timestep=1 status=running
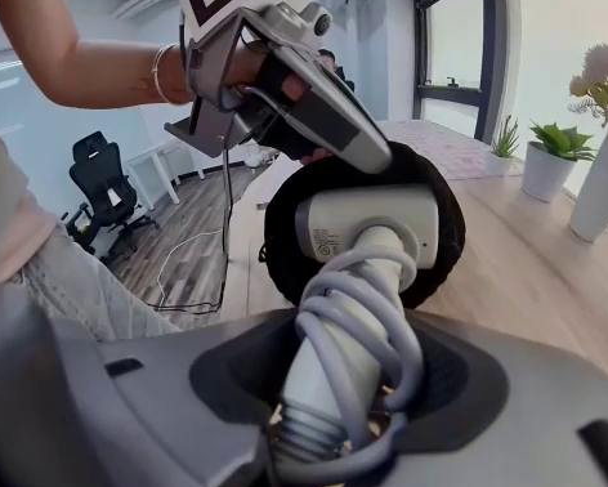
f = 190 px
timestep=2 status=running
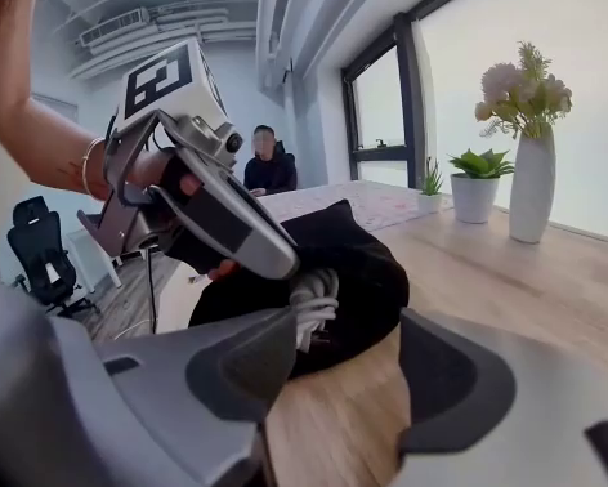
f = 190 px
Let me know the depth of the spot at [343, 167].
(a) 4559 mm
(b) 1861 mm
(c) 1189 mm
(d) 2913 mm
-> (b) 1861 mm
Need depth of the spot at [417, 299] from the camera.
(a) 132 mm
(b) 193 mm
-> (b) 193 mm
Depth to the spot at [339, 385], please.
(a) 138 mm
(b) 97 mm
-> (a) 138 mm
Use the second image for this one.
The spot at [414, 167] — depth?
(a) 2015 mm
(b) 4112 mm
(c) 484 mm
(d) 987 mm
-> (d) 987 mm
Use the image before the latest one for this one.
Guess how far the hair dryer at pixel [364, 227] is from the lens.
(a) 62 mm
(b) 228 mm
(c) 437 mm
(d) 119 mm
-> (d) 119 mm
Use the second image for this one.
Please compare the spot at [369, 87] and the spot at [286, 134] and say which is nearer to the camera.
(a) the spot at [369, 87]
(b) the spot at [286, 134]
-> (a) the spot at [369, 87]
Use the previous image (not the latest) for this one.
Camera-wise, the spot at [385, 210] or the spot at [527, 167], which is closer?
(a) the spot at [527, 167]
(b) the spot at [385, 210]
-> (b) the spot at [385, 210]
